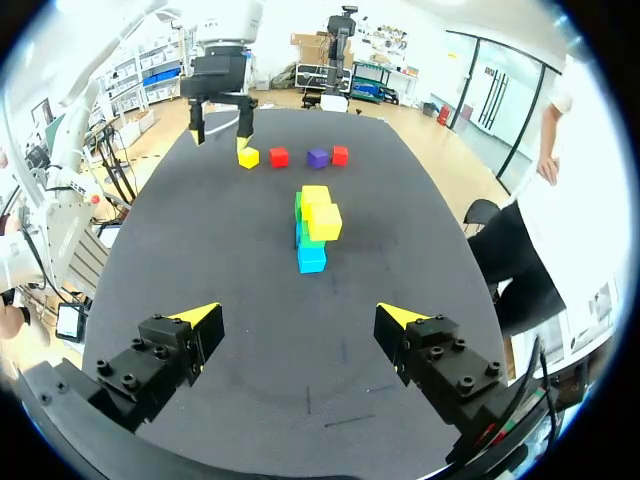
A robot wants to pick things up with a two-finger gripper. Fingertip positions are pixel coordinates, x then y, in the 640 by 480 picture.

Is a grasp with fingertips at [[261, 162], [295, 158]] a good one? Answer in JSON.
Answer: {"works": true}

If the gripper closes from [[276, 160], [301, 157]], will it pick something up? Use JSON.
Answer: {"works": false, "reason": "finger_hits_object"}

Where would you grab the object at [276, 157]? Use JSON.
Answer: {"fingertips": [[265, 162], [291, 158]]}

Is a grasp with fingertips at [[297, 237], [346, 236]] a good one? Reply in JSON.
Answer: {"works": true}

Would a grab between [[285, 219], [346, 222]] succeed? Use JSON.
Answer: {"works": true}

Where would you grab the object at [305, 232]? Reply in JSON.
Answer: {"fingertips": [[297, 202], [339, 245]]}

